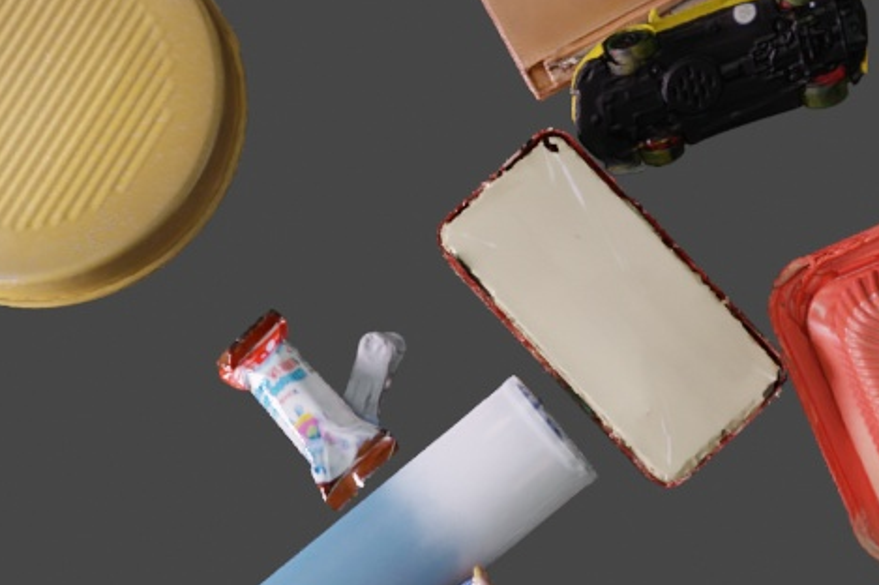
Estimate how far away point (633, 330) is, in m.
0.778
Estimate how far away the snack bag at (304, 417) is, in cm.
83.5
